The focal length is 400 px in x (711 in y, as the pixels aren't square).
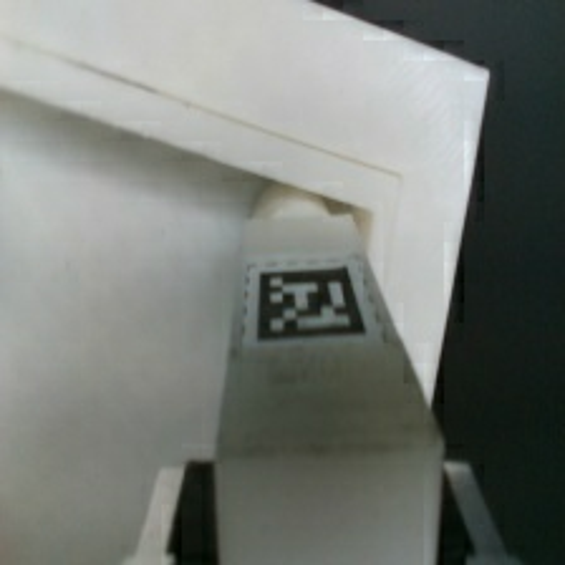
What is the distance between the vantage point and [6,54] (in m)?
0.103

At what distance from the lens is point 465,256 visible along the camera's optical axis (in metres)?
0.150

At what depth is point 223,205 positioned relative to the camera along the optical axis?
0.454 ft

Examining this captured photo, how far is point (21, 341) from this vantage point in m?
0.143

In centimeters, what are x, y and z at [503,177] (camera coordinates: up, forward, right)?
(2.1, 14.6, 7.9)

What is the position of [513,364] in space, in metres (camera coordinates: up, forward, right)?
(-0.020, 0.161, 0.091)

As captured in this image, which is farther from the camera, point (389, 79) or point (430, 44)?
point (430, 44)

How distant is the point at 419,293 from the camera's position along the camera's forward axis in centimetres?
12.1

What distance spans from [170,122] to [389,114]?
0.060 metres

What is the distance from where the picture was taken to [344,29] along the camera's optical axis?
0.106 m

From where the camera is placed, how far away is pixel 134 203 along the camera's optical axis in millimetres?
137

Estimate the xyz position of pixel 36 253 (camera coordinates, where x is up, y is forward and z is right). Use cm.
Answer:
(0.5, 13.8, -8.6)

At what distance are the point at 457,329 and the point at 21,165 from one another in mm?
159

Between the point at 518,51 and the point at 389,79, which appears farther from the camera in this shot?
the point at 518,51

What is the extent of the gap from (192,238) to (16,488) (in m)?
0.088

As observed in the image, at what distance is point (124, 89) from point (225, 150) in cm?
2.8

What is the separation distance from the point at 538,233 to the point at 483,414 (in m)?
0.045

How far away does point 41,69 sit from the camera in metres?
0.104

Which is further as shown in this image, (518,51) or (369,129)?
(518,51)

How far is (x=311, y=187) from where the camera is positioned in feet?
0.371

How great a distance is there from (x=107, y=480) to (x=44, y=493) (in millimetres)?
25
